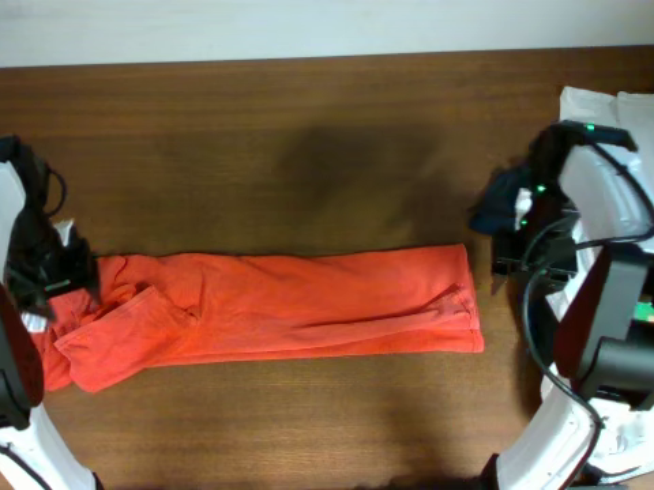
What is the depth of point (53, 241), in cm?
73.8
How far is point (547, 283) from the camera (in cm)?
80.4
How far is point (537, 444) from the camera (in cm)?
62.0
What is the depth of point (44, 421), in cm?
60.1
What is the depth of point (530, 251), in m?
0.777
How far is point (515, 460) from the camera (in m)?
0.663
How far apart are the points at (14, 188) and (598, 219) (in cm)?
56.7
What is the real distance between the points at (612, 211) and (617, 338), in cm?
12.2
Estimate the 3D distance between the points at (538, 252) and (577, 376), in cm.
27.6
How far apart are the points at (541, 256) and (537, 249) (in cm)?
1.2
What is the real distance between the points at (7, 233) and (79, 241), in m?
0.199
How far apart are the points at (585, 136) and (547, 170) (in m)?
0.055
